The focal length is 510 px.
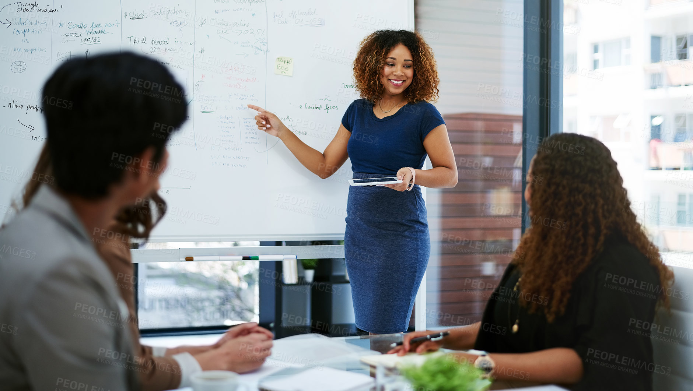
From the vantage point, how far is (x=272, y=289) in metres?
3.18

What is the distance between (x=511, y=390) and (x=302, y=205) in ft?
5.09

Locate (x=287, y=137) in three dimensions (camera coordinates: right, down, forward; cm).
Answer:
(-26, -26, 228)

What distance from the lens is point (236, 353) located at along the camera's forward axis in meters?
1.01

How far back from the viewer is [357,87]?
88.4 inches

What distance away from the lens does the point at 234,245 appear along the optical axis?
2330 mm

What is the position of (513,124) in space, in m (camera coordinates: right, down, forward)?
(0.83, -0.35, 2.54)

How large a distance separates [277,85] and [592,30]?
1372 millimetres

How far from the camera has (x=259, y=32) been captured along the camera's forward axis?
7.55 feet

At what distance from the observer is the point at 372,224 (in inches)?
81.9

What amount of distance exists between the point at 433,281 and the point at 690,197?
148 cm

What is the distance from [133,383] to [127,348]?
0.09 m

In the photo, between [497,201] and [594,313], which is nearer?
[594,313]

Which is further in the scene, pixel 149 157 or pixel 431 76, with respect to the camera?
pixel 431 76

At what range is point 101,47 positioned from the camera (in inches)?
85.3

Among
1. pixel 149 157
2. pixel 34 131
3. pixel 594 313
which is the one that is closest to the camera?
pixel 149 157

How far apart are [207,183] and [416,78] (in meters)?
1.00

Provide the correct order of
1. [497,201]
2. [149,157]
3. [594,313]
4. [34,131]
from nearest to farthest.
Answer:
[149,157] → [594,313] → [34,131] → [497,201]

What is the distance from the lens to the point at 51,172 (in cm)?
72

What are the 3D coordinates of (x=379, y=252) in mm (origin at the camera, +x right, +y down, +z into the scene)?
(134, 228, 2064)

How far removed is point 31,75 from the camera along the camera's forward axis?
211 centimetres

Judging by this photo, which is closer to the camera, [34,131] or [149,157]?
[149,157]

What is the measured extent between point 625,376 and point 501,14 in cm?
204
